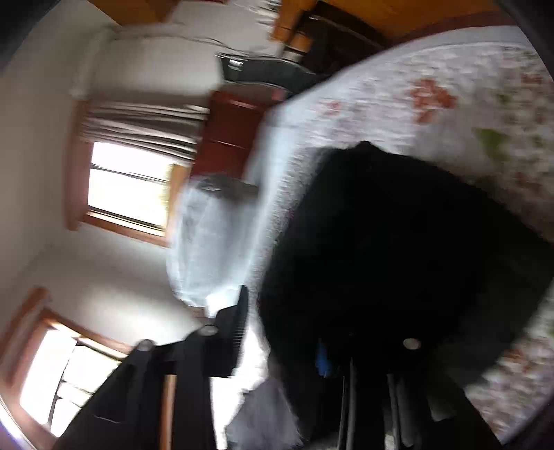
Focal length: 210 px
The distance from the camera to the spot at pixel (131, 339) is 1.6 m.
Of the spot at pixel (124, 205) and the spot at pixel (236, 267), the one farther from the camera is the spot at pixel (124, 205).
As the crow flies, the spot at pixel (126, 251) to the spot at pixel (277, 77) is 2.5 m.
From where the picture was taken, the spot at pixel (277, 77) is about 1.1 m away.
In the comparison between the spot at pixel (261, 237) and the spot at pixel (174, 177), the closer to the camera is the spot at pixel (261, 237).
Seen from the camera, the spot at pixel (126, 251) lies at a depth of 2.2 m.
